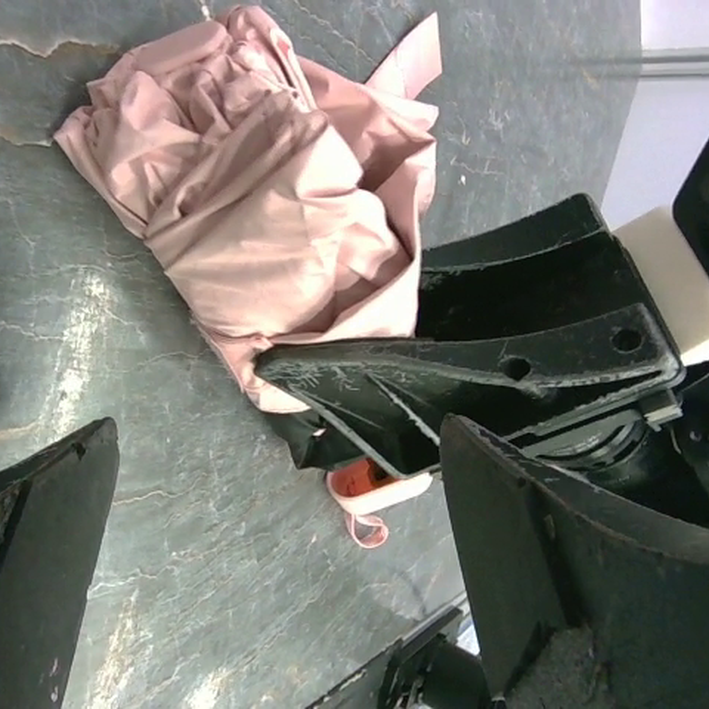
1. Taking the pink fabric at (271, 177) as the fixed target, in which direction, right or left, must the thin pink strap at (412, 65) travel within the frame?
left
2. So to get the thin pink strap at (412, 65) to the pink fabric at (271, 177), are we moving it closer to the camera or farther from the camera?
closer
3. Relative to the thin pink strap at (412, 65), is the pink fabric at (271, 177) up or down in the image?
down
